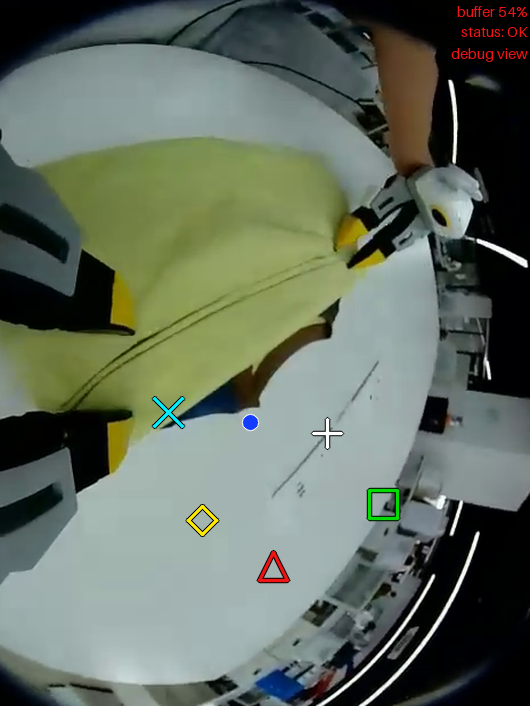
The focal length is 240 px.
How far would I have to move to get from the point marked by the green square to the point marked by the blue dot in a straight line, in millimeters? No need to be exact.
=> about 740 mm
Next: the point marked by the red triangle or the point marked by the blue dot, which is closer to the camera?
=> the point marked by the blue dot
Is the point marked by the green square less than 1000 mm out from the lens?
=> yes
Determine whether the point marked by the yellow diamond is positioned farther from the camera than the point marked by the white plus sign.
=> no
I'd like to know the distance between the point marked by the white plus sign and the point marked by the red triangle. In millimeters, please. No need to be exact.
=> about 193 mm
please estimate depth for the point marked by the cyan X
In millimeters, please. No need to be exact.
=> about 125 mm
